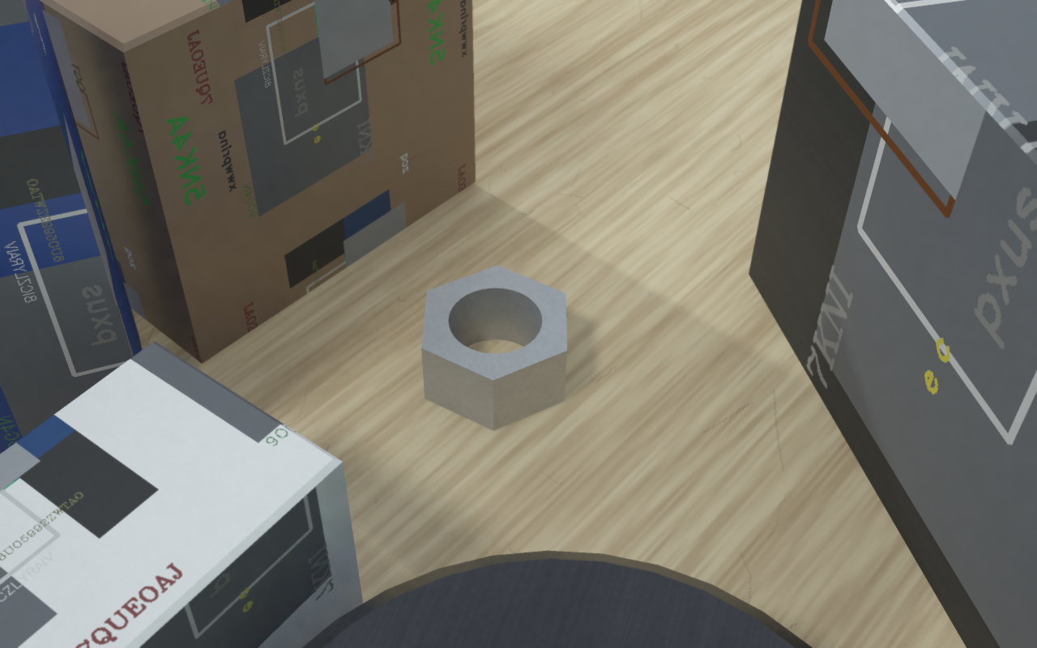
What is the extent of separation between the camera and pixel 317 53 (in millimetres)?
210

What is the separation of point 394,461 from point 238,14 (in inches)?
3.12

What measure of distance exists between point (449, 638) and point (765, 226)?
0.118m

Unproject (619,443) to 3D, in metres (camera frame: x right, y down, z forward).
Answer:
(0.018, 0.021, 0.215)

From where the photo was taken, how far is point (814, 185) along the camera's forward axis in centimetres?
20.9

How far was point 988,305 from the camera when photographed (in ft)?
0.538

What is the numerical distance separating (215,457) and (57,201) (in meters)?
0.041

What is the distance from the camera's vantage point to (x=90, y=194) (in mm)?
184

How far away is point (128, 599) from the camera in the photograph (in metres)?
0.140

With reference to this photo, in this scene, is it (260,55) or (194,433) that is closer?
(194,433)

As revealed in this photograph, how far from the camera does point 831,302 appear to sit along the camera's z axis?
21.1cm

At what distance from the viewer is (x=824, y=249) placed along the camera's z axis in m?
0.210

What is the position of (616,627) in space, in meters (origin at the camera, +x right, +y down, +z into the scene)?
(0.012, 0.037, 0.148)

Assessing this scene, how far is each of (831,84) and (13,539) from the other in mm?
140

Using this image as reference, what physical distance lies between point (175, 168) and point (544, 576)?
3.70 inches

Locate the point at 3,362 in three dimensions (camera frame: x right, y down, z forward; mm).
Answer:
(-75, 6, 177)

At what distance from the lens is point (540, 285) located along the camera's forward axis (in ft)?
0.734

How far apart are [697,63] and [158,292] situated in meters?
0.150

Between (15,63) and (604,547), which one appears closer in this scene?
(15,63)

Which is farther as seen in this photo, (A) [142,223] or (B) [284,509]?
(A) [142,223]

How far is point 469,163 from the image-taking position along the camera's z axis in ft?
0.857
